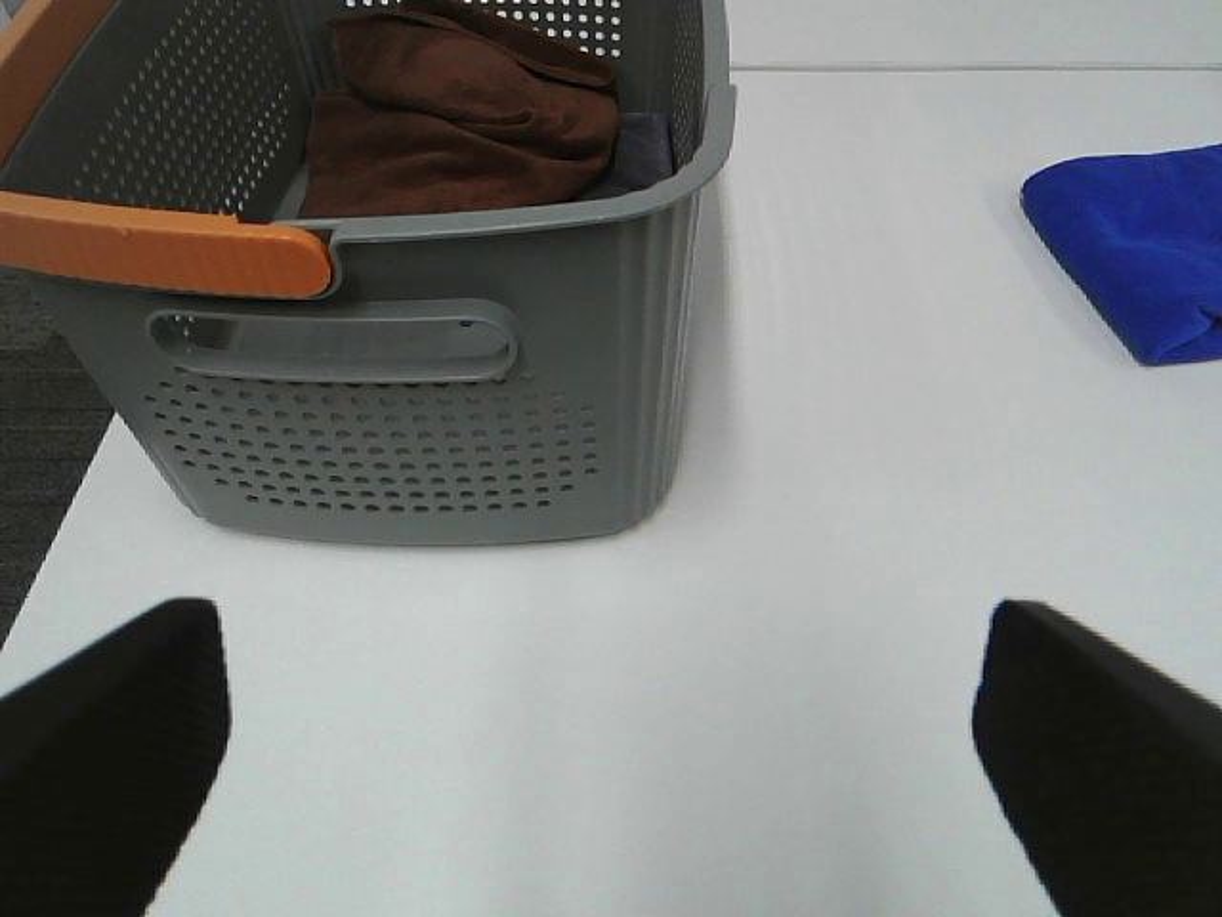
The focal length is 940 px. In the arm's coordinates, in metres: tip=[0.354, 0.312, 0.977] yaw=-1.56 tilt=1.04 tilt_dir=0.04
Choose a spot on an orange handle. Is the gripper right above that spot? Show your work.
Orange handle: pixel (153, 245)
Where the gripper would land: below the image
Offset right in the image ≈ -0.150 m
Offset up in the image ≈ 0.186 m
Image right, in the arm's axes = (cos(yaw), sin(yaw)) = (cos(-1.56), sin(-1.56)) = (0.011, -1.000)
Image up, in the arm's axes = (-sin(yaw), cos(yaw)) = (1.000, 0.011)
Move = offset right × image right + offset up × image up = -0.150 × (0.011, -1.000) + 0.186 × (1.000, 0.011) = (0.184, 0.152) m
Goal = tip + move = (0.354, 0.312) + (0.184, 0.152) = (0.538, 0.464) m
Length of the move = √(0.184² + 0.152²) = 0.239 m
Lined up (within 0.02 m)? 0.239 ≥ 0.02, so no
